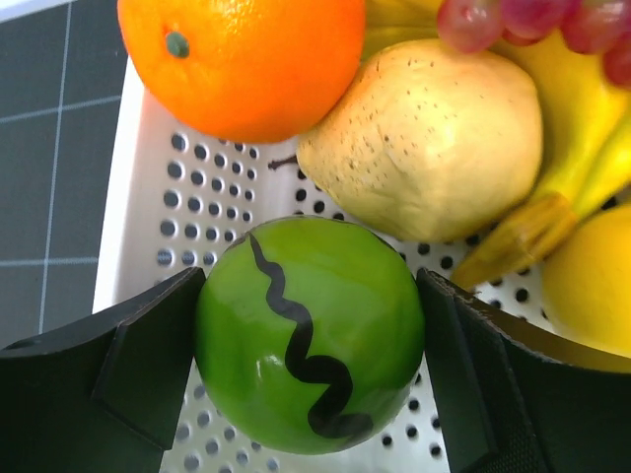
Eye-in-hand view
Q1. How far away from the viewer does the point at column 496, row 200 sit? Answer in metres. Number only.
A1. 0.124

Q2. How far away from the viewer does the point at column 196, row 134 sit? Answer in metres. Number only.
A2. 0.155

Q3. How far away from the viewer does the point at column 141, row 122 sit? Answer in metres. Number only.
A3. 0.134

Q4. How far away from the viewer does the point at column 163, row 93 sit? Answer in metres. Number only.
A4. 0.117

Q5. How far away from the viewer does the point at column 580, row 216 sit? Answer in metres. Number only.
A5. 0.124

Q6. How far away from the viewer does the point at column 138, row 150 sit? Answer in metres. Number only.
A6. 0.134

